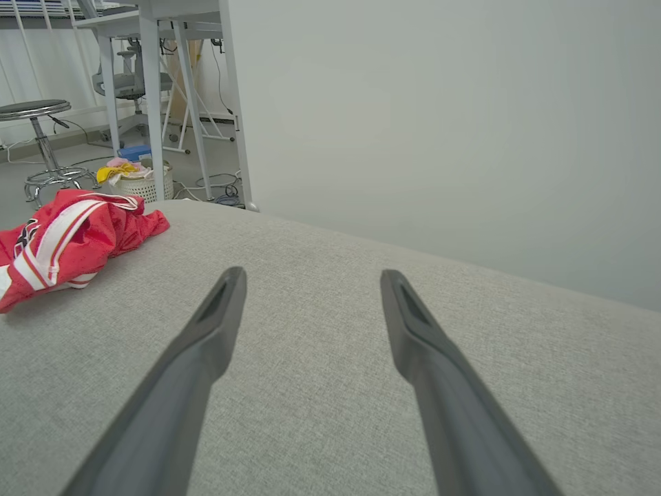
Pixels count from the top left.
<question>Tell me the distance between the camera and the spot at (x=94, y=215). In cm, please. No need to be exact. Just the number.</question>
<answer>34</answer>
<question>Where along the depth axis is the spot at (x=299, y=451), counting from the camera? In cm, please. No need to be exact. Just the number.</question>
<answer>20</answer>
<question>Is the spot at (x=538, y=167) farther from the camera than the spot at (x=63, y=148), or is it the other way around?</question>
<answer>spot at (x=63, y=148)</answer>
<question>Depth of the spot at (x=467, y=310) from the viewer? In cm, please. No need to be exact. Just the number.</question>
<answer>32</answer>
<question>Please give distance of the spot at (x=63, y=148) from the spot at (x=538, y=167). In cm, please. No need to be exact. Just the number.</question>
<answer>326</answer>
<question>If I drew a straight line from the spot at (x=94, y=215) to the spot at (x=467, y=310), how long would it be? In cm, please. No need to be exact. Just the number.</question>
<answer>39</answer>
